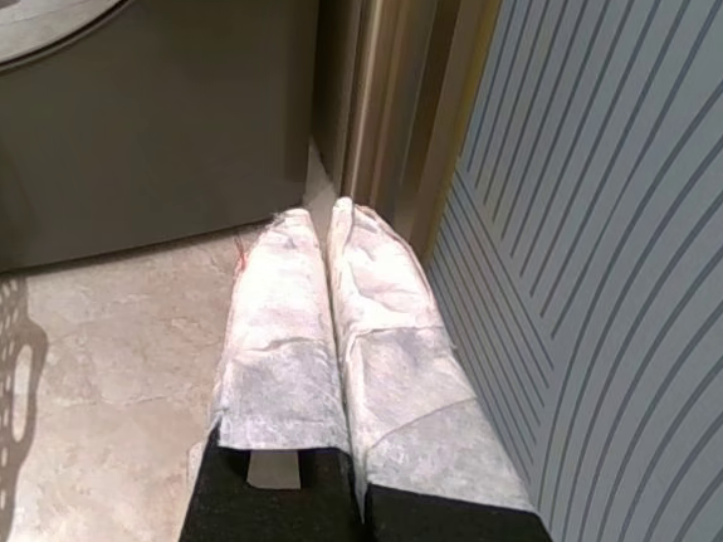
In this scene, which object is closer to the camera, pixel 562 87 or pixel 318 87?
pixel 562 87

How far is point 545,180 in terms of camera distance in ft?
1.13

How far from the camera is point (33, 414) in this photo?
771mm

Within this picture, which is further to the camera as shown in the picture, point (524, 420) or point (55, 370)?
point (55, 370)

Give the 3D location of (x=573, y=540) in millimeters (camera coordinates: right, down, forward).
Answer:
(91, 118, 370)

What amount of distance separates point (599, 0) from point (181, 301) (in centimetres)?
65.7

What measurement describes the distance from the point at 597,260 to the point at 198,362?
583 mm

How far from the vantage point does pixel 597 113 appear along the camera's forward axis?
302 mm

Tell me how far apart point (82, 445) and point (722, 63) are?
67.5cm

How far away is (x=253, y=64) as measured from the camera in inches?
29.63

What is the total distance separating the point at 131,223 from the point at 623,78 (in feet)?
2.15

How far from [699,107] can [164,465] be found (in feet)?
2.05

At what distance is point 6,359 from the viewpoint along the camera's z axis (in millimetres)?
804

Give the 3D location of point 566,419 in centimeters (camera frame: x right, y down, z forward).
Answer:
(8.5, 6.3, 35.9)

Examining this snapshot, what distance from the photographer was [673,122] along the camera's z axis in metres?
0.27

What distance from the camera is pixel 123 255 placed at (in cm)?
89.7

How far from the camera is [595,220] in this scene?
31.4 centimetres

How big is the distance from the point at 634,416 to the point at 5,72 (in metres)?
0.57

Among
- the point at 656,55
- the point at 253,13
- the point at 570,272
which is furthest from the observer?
the point at 253,13

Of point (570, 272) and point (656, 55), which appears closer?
point (656, 55)

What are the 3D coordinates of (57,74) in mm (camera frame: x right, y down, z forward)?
(-268, -172, 675)

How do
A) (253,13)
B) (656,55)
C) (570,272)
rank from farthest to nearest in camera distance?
(253,13), (570,272), (656,55)

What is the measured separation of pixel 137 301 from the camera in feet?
2.84
